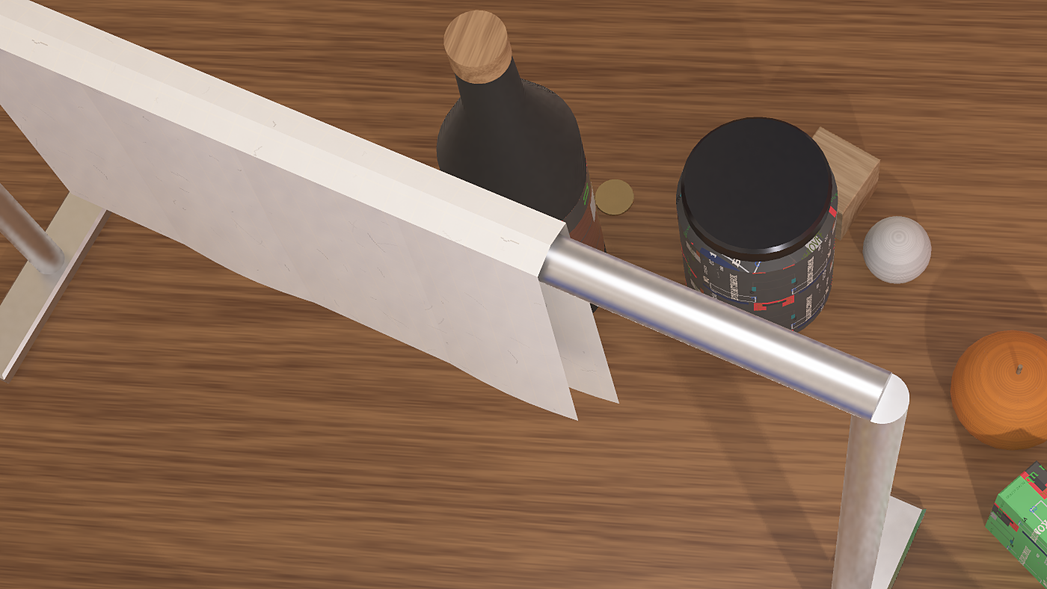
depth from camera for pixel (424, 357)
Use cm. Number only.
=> 115.8
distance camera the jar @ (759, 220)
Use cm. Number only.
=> 101.3
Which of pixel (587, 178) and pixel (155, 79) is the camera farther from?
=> pixel (587, 178)
